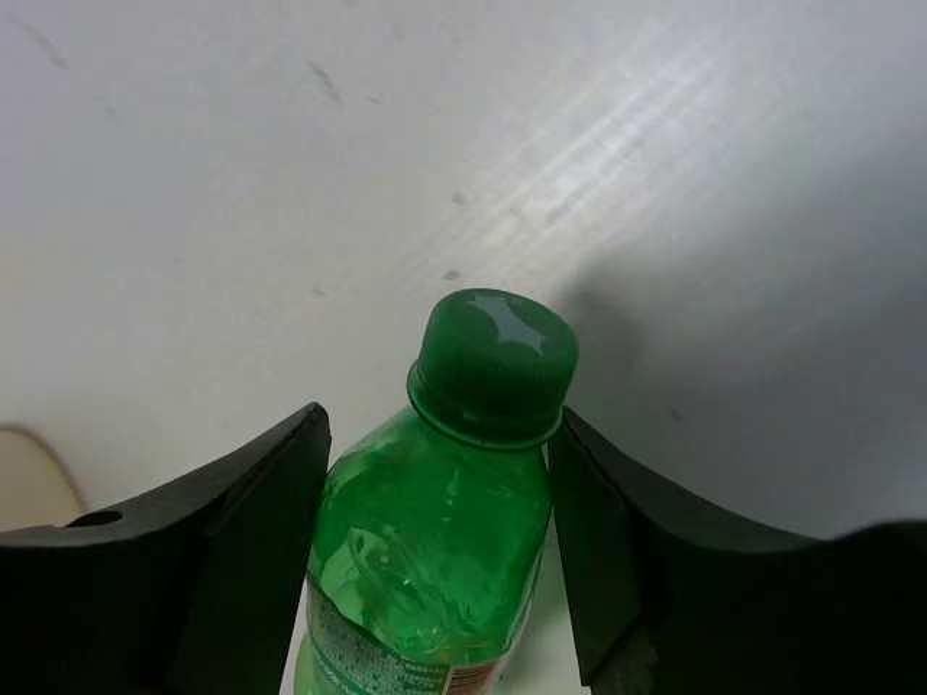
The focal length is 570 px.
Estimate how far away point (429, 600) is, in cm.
11.3
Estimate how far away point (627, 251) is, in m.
0.143
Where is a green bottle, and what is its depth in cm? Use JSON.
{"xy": [432, 520], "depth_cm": 11.4}
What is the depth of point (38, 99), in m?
0.226
